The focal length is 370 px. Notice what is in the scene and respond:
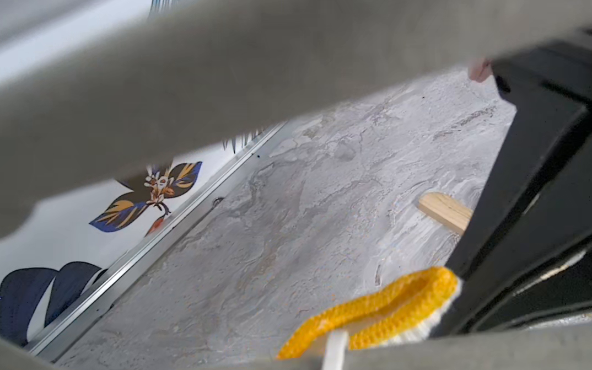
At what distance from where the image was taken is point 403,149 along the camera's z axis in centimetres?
48.8

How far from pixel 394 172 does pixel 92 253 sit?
0.35m

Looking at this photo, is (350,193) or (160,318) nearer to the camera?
(160,318)

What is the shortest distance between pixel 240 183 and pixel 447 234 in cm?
26.1

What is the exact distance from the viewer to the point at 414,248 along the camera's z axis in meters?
0.39

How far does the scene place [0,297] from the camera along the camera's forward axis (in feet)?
1.22

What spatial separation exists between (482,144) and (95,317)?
48.6 cm

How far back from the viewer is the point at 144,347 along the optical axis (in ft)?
1.19

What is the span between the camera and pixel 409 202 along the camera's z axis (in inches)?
16.89

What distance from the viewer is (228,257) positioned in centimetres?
41.6

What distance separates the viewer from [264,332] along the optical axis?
35.3cm

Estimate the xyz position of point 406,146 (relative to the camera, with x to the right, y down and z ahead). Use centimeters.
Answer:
(15.3, -4.9, 49.2)

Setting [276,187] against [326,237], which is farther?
[276,187]

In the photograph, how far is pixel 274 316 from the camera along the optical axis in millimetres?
362

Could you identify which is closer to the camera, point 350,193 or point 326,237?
point 326,237

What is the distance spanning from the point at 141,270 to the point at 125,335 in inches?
2.71

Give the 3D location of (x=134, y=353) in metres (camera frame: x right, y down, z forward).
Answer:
(-0.144, 0.147, 0.362)

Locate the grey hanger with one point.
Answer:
[500, 359]
